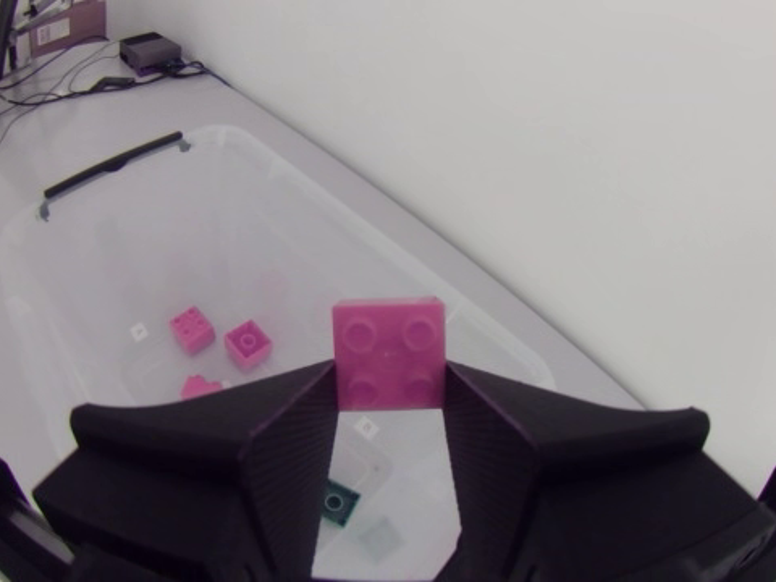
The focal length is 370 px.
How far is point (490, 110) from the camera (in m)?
0.384
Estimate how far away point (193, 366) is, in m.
0.286
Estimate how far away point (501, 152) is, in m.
0.401
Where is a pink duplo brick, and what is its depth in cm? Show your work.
Location: (388, 350)
Edges: (335, 356), (445, 352)
Size in the image = sqrt((445 - 335)^2 + (356 - 352)^2) = 110 px
Actual size: about 2.9 cm
Distance from the camera = focal length * actual size / size in the image = 370 * 2.9 / 110 = 9.8 cm
